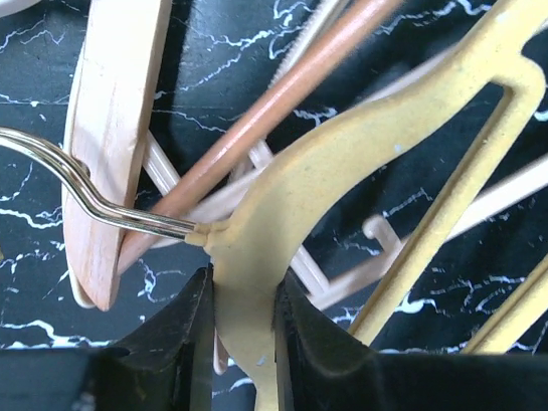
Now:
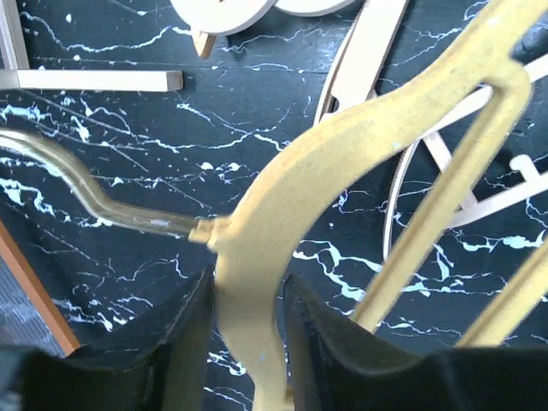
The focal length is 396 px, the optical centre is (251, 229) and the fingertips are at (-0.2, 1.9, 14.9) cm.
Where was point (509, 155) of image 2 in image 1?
[363, 217]
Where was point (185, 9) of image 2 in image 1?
out of view
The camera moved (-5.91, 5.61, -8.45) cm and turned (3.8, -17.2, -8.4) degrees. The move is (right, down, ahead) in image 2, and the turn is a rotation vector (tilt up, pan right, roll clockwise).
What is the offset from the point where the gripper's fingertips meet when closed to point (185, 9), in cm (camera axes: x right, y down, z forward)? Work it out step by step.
Same point in image 1: out of view, so can't triangulate
Estimated depth ≈ 21.9 cm
Right of the camera = (x - centre x) * depth / focal length = (185 - 251) * 21.9 / 396 = -3.6 cm
Down from the camera = (y - centre y) * depth / focal length = (9 - 229) * 21.9 / 396 = -12.2 cm
From the fingertips = (right, down, depth) - fingertips = (-3.6, -12.2, 21.9) - (-0.2, 1.9, 14.9) = (-3.4, -14.1, 7.0) cm
Between the fingers? no
